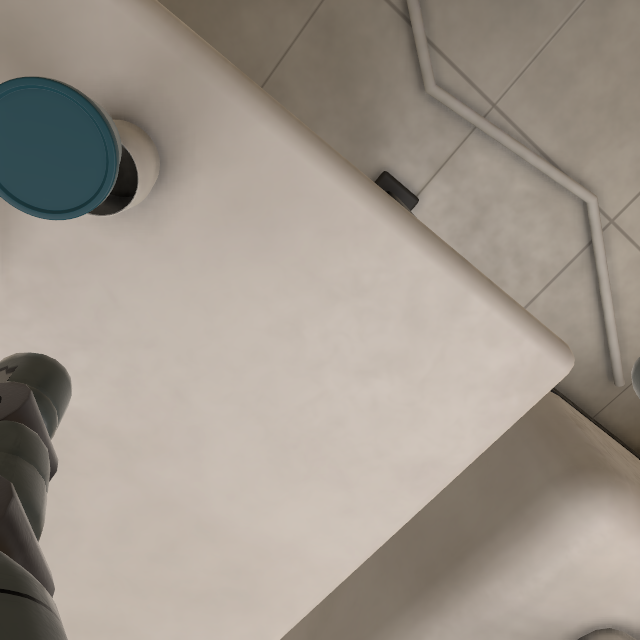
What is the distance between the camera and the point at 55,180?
382 millimetres

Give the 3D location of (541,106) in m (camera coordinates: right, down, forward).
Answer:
(0.524, -0.505, 1.297)

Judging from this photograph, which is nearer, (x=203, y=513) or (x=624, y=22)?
(x=203, y=513)

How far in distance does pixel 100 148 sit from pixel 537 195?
4.087ft

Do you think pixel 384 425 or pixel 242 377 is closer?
pixel 242 377

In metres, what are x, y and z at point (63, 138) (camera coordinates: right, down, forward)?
(-0.174, -0.123, 0.371)

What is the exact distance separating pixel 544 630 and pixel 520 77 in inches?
49.89

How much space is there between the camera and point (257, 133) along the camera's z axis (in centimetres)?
50.0

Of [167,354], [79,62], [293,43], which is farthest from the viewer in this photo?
[293,43]

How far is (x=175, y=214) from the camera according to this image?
52.6 cm

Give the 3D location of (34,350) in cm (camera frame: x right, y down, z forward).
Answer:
(-30.0, 3.2, 57.5)

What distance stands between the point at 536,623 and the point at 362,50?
1343mm

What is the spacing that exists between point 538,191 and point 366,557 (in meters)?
1.034

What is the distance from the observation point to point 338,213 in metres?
0.536

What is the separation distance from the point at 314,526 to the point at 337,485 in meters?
0.072

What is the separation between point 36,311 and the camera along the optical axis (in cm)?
55.7

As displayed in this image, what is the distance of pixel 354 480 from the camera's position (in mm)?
676

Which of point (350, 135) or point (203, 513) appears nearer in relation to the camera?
point (203, 513)

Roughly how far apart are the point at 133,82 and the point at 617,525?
1.209 m

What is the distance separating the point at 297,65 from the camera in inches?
48.29

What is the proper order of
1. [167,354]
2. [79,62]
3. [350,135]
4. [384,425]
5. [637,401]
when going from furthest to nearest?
[637,401], [350,135], [384,425], [167,354], [79,62]

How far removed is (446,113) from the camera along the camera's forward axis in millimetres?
1290

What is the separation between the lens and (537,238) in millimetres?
1434
